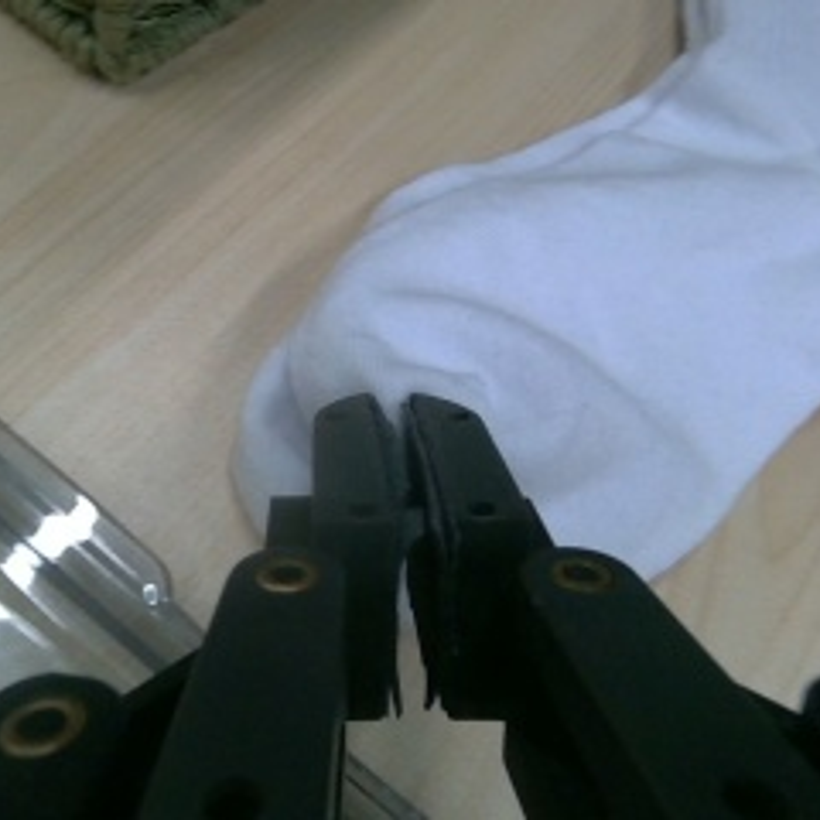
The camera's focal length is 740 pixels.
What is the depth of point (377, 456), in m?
0.085
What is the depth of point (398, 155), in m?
0.162
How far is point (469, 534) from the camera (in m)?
0.073
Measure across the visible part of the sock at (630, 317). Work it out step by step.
Physical span: about 8.6 cm
Endpoints: (521, 151), (743, 487)
Span in the image = sqrt((743 - 521)^2 + (487 - 151)^2) = 403 px
